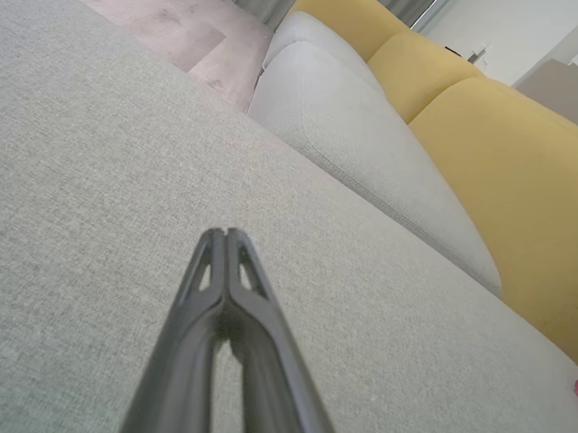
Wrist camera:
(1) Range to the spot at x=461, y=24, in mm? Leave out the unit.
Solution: 2700
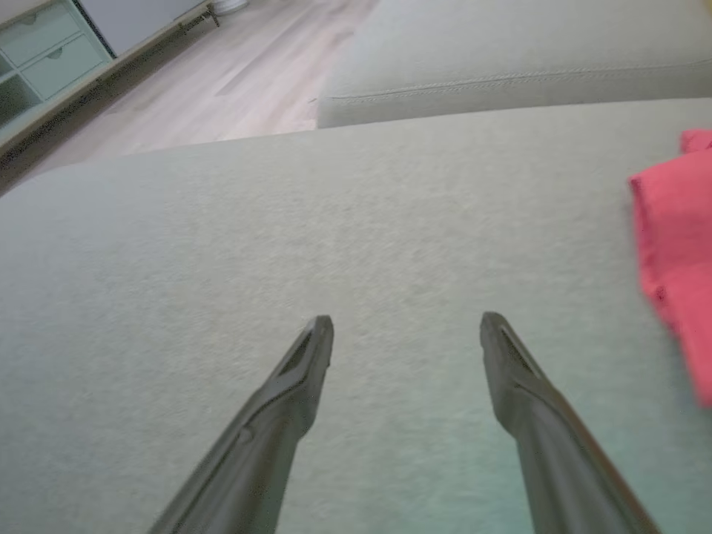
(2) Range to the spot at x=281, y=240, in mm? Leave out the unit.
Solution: 257
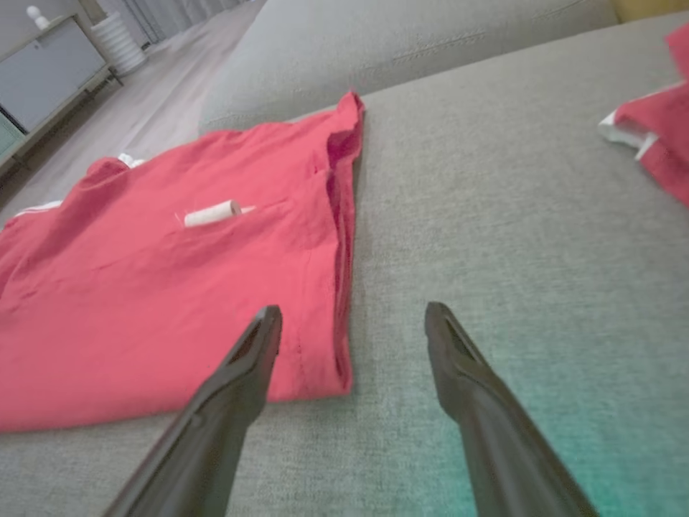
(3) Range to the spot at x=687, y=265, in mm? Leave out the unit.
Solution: 110
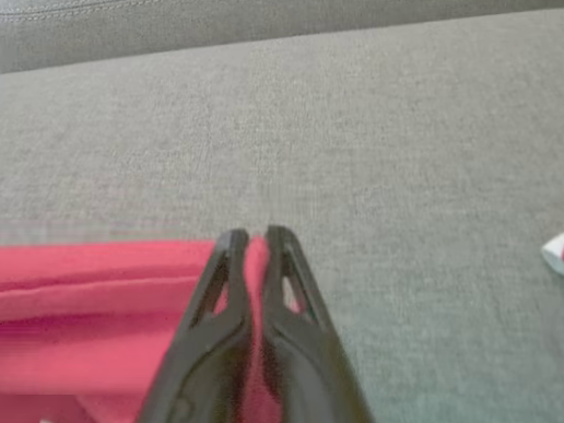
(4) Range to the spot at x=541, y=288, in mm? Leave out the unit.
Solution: 168
